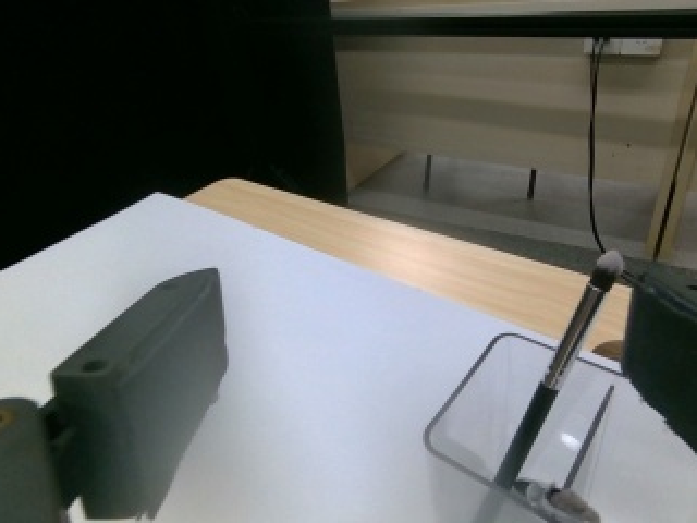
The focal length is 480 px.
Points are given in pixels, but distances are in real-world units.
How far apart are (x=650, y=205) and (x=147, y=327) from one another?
1.860 m

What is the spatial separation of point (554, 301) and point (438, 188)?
5.445 ft

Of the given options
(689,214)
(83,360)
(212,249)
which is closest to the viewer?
(83,360)

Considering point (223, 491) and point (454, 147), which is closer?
point (223, 491)

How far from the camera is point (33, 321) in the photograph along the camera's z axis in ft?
1.372

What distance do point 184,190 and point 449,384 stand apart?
0.942 metres

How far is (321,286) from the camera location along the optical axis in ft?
1.288

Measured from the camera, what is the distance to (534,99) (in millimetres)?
1289

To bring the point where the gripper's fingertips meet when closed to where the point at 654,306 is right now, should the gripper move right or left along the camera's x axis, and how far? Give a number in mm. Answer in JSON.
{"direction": "right", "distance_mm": 40}

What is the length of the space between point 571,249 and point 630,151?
38.2cm

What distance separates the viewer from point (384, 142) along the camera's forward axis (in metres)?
1.719

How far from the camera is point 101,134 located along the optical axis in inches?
36.23

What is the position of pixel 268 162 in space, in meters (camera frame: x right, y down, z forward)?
(-0.214, -0.270, 1.308)

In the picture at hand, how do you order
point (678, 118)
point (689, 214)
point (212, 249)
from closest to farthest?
point (212, 249), point (678, 118), point (689, 214)

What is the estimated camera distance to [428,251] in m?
0.447

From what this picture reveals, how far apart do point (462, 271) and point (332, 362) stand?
157mm

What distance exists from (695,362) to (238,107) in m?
1.204

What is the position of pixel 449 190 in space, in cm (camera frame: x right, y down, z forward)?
(42.1, -29.3, 193.5)

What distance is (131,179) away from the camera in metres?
0.984

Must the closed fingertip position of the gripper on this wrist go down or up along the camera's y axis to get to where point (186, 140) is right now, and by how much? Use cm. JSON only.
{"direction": "up", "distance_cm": 27.2}

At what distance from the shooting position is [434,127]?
155.3 cm

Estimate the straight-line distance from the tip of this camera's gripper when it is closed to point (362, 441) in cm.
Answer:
18.3

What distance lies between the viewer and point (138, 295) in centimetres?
42.5

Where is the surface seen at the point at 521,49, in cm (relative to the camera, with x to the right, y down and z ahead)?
(46.8, -57.4, 124.3)

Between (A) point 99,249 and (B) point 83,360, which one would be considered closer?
(B) point 83,360

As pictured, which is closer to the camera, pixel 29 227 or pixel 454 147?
pixel 29 227

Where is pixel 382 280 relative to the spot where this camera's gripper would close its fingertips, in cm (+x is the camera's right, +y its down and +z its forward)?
(1.2, 0.9, 27.6)
